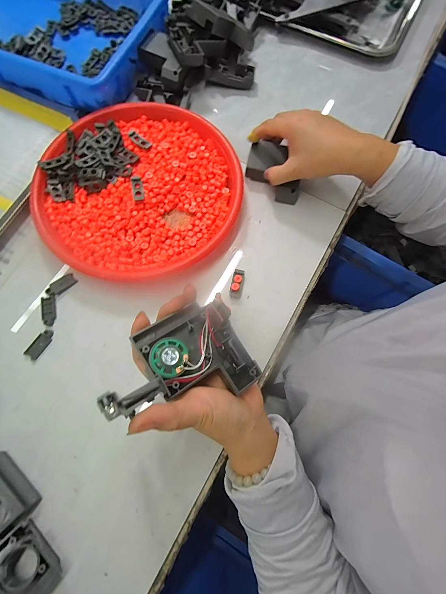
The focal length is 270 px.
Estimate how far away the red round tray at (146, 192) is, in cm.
34.0
